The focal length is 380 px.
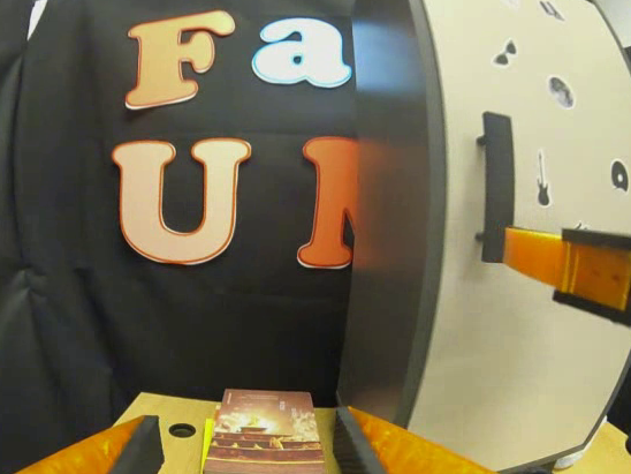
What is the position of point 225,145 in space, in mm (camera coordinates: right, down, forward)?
(-203, -243, 814)

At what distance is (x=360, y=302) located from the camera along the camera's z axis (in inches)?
23.68

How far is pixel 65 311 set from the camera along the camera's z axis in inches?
30.31

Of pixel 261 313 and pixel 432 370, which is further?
pixel 261 313

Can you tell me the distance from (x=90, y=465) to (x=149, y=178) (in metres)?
0.83

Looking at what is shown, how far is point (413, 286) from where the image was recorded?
1.218 ft

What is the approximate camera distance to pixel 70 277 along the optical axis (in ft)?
2.58

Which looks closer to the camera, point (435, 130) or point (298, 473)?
point (435, 130)

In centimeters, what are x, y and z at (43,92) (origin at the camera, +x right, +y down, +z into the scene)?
(-70.7, -46.7, 72.5)

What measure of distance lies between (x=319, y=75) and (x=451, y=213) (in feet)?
2.25

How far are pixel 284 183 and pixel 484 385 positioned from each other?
0.62m

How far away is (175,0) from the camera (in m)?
0.81

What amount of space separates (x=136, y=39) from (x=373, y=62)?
2.275 ft

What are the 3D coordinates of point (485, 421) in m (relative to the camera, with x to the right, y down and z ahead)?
(0.216, 0.239, 0.356)

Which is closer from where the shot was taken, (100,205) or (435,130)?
(435,130)

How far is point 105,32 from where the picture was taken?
770 millimetres

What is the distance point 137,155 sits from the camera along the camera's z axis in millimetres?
796

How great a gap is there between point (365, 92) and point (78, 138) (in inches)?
28.11

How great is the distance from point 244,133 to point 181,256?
36.3 cm

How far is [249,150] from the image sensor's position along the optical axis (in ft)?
2.68

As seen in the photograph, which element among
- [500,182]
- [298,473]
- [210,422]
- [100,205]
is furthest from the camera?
[100,205]

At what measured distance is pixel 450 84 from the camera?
0.33 m

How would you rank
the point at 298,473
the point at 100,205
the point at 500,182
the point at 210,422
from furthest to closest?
1. the point at 100,205
2. the point at 210,422
3. the point at 298,473
4. the point at 500,182
